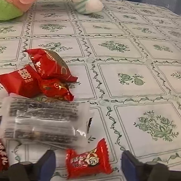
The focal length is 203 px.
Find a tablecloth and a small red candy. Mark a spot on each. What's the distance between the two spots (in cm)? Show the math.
Tablecloth: at (148, 85), depth: about 28.0 cm
Small red candy: at (89, 163), depth: about 16.1 cm
Difference in the image plane: about 11.4 cm
Depth difference = 28.0 - 16.1 = 11.9 cm
Distance = sqrt(difference in the image plane^2 + depth difference^2) = sqrt(11.4^2 + 11.9^2) = 16.5 cm
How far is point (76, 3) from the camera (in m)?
0.447
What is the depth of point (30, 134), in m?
0.175
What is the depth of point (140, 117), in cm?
23.3
